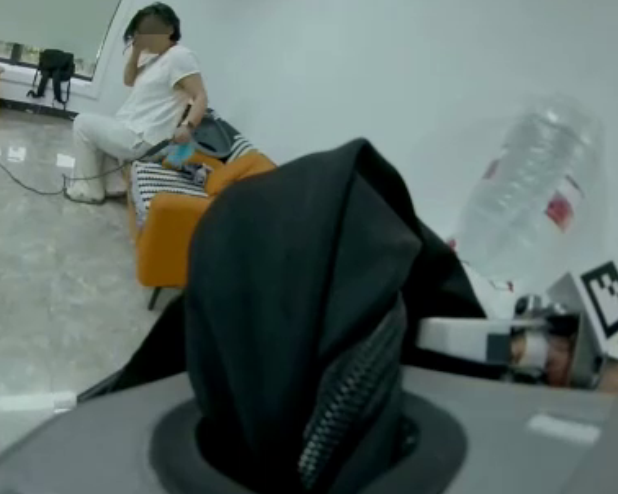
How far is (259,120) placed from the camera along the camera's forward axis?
1.443 metres

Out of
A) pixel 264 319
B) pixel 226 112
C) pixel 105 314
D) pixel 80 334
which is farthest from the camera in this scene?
pixel 226 112

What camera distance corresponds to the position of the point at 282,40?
134.4 centimetres

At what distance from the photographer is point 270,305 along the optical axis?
79 millimetres

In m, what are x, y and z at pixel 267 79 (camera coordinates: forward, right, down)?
(1.417, -0.262, -1.116)

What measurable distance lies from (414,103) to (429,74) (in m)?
0.140

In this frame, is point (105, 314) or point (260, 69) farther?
point (260, 69)

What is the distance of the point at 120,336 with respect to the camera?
0.740 metres

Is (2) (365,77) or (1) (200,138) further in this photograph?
(1) (200,138)

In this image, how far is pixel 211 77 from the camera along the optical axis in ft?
6.280

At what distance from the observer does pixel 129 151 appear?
1006 mm

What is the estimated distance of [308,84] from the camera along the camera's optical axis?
119.7cm

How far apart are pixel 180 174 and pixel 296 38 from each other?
1.122 m

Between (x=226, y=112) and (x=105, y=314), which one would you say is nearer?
(x=105, y=314)

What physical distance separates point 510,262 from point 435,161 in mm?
464

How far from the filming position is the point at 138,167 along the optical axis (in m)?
1.015

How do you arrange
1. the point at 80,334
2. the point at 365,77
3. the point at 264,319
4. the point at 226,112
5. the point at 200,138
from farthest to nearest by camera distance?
1. the point at 226,112
2. the point at 200,138
3. the point at 365,77
4. the point at 80,334
5. the point at 264,319

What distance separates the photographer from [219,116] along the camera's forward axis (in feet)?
5.727

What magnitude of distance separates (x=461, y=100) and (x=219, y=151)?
1332mm

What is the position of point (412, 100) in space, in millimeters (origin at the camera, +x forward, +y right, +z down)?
(853, 420, -571)

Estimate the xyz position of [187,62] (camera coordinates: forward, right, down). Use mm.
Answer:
(964, -601, -928)

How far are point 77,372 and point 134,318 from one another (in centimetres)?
30.3

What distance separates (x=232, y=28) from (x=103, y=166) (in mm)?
1834
